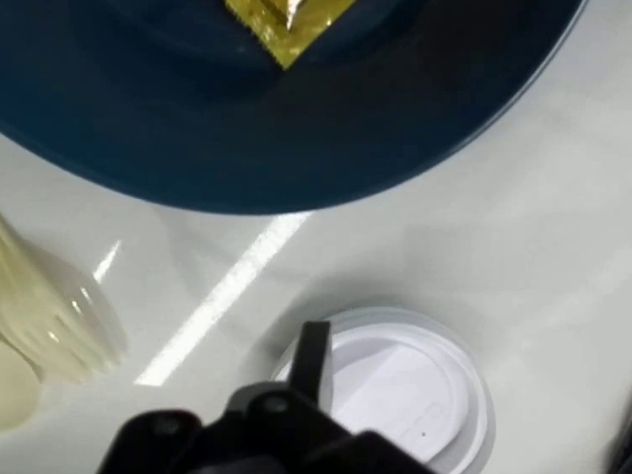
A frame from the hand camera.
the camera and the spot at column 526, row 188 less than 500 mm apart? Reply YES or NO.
YES

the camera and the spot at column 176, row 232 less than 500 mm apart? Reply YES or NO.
YES

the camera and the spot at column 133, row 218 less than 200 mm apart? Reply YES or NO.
NO

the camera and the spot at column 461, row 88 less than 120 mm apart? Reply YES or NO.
NO

